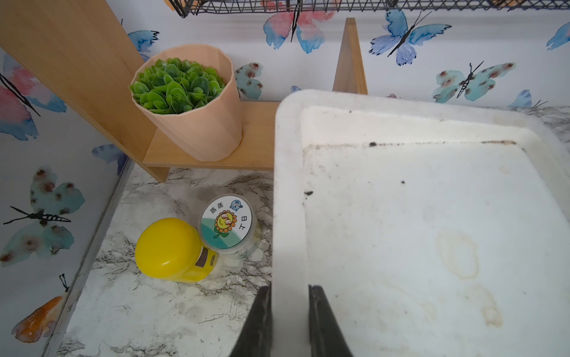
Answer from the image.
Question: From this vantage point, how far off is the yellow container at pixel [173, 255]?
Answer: That's 0.247 m.

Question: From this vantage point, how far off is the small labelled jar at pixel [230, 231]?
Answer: That's 0.285 m.

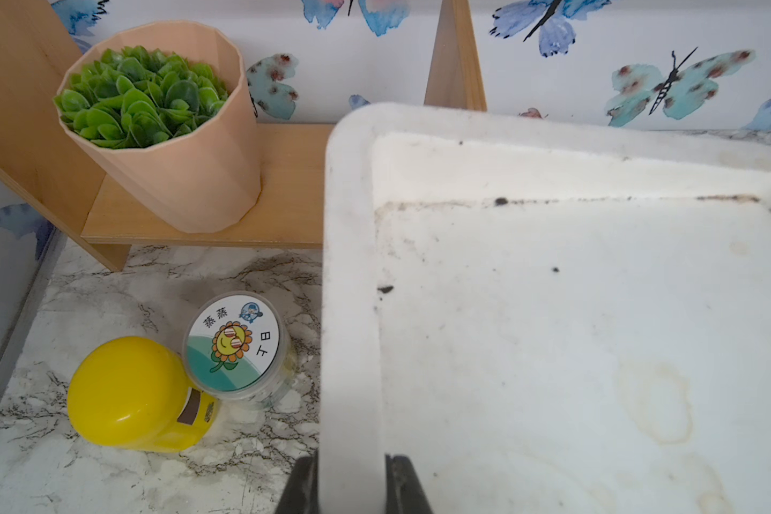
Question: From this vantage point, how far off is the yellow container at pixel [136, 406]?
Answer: That's 0.246 m.

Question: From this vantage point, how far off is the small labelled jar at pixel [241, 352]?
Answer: That's 0.285 m.

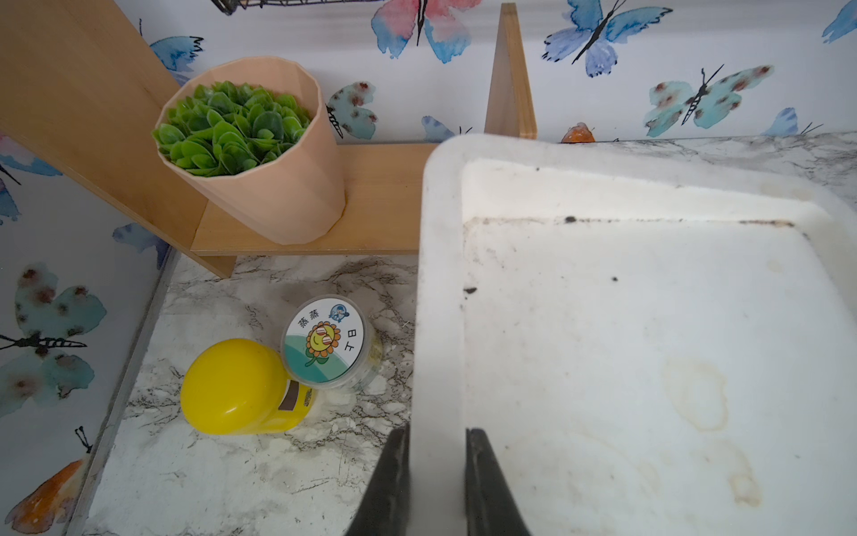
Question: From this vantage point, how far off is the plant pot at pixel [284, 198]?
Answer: That's 0.251 m.

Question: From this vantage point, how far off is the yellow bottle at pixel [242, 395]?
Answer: That's 0.238 m.

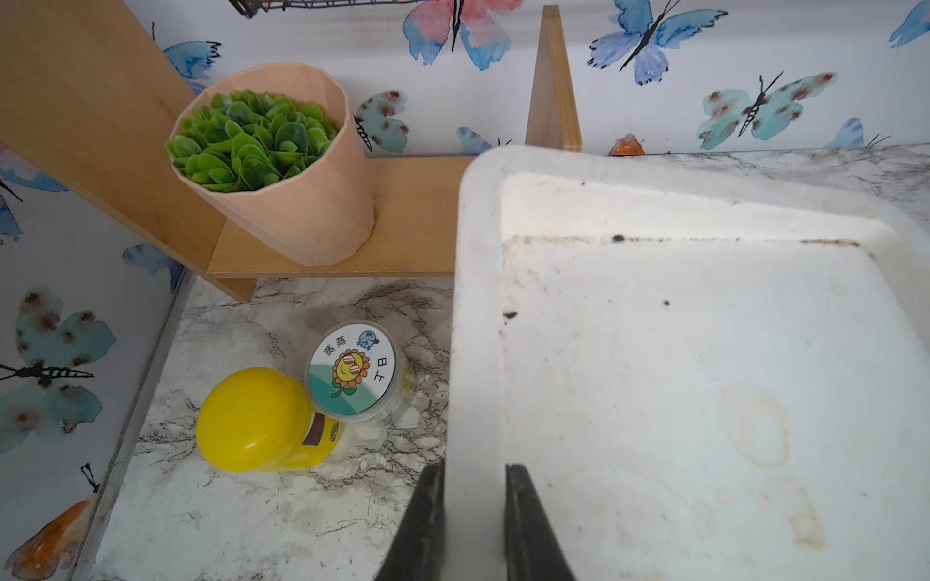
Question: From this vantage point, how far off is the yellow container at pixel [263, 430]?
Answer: That's 0.238 m.

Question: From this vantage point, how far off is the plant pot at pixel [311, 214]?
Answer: That's 0.253 m.

